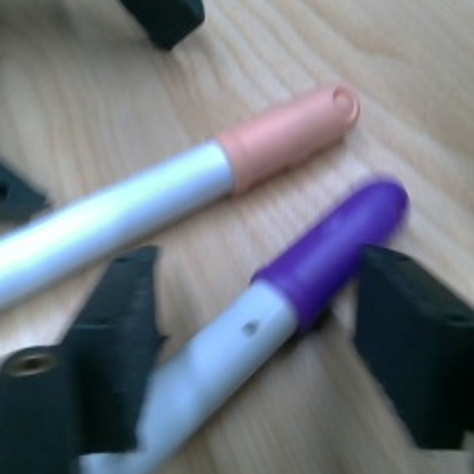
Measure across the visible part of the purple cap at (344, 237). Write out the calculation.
True size ≈ 3.7 cm
Edges: (288, 294), (399, 183)
Size in the image = √((399 − 288)² + (294 − 183)²) = 157 px
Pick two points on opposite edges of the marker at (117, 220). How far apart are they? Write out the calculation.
True size ≈ 1.4 cm
Edges: (102, 190), (127, 240)
Size in the image = √((127 − 102)² + (240 − 190)²) = 56 px
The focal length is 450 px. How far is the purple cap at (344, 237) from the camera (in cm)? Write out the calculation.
Depth = focal length × true size ÷ size in the image = 450 × 3.7 ÷ 157 = 10.6 cm
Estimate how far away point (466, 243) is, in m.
0.123
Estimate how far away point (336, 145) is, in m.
0.139
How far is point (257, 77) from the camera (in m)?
0.154
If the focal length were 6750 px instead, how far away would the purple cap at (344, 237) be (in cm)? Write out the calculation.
Depth = focal length × true size ÷ size in the image = 6750 × 3.7 ÷ 157 = 159.1 cm
